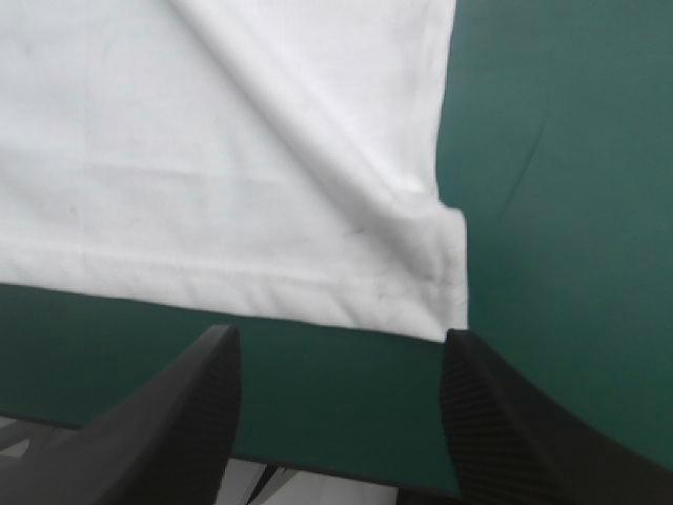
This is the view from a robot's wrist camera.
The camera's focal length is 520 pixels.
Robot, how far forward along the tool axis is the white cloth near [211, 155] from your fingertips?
0.10 m
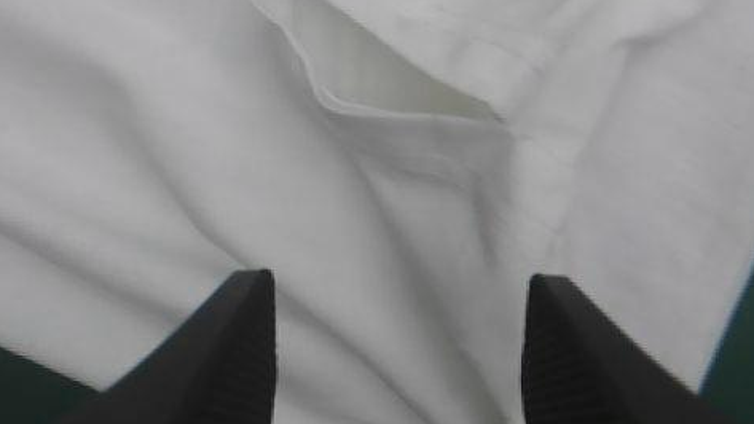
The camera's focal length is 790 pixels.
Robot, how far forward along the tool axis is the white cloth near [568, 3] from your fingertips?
0.10 m
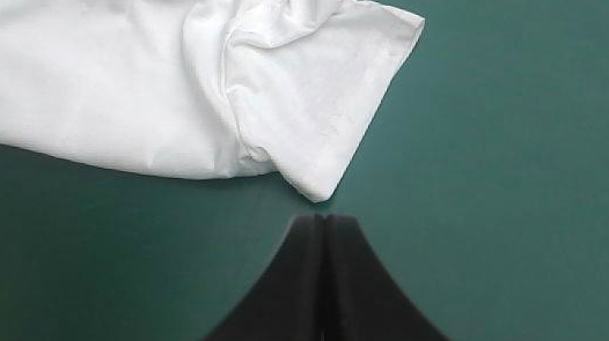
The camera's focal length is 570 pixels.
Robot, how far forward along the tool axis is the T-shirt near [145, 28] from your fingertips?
0.37 m
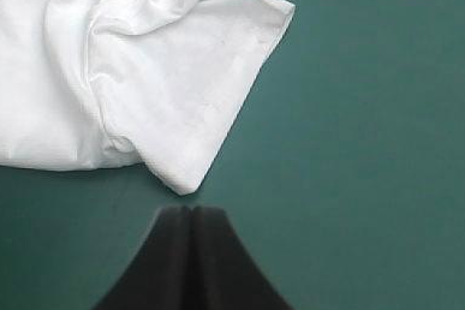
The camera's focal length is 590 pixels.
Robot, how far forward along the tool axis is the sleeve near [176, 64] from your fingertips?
0.34 m
